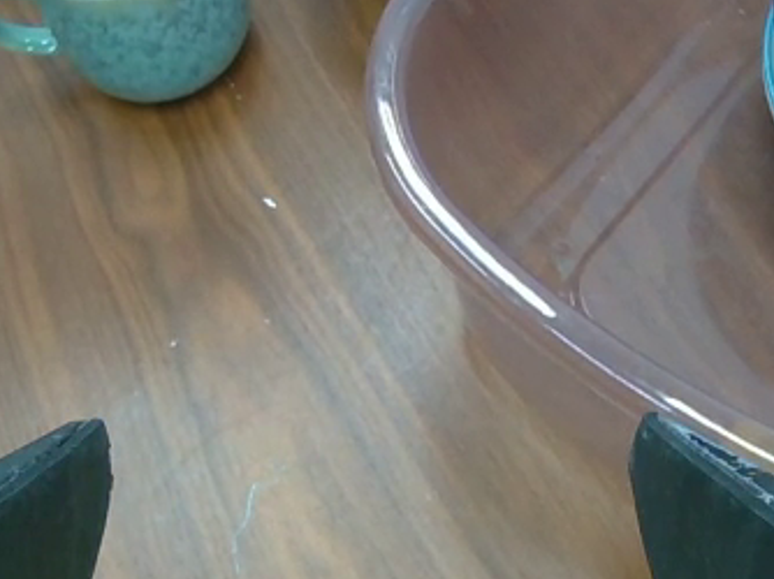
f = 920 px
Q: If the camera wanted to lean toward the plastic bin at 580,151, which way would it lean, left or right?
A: Right
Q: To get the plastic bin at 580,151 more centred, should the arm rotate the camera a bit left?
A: No
